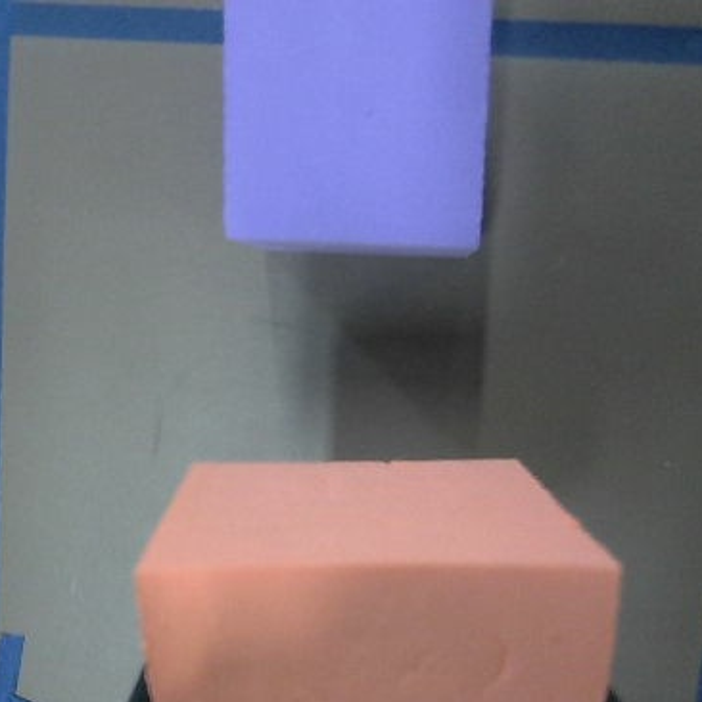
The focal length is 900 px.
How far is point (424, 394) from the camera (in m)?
0.275
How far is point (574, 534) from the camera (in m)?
0.130
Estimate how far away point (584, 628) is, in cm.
11.7
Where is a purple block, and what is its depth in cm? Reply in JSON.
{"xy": [353, 96], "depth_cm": 20.3}
